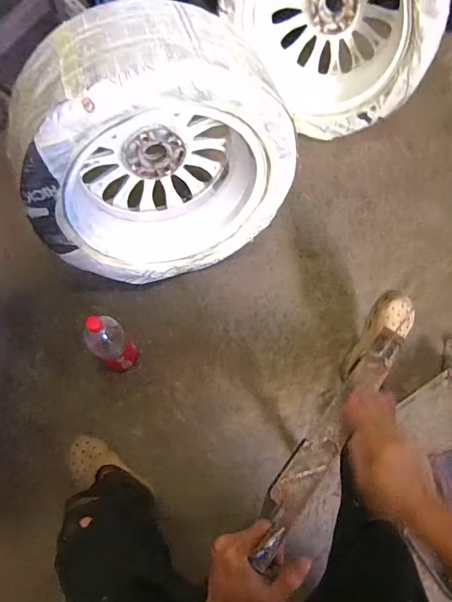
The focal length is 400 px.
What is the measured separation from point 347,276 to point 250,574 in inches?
37.77

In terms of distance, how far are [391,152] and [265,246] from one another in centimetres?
61.2

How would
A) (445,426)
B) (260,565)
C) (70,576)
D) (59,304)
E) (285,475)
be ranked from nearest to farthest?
(260,565)
(285,475)
(70,576)
(445,426)
(59,304)

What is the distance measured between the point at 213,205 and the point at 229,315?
304 mm

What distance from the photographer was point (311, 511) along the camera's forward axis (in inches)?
35.54

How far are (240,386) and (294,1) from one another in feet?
3.829

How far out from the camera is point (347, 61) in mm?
1400

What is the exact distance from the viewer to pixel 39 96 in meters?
0.717

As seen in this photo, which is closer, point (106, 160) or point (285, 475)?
point (285, 475)

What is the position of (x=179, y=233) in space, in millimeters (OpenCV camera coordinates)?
(-128, -178, 1122)

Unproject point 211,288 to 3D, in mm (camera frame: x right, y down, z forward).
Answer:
(-43, -30, 1181)

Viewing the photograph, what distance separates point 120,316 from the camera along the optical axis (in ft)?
3.805

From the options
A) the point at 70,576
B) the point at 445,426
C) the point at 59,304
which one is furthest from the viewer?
the point at 59,304

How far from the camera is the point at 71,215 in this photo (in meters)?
0.892

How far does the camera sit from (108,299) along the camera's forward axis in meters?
1.181

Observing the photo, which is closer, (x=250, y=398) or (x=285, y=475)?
(x=285, y=475)

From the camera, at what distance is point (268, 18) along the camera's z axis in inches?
53.14

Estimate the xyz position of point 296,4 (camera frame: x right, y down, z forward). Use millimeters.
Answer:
(215, -885, 1305)

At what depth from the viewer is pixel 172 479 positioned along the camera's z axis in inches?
38.60

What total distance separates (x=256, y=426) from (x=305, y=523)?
257mm

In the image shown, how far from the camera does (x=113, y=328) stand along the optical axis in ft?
2.965

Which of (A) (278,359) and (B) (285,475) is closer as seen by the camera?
(B) (285,475)

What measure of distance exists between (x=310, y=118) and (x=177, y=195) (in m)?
0.567
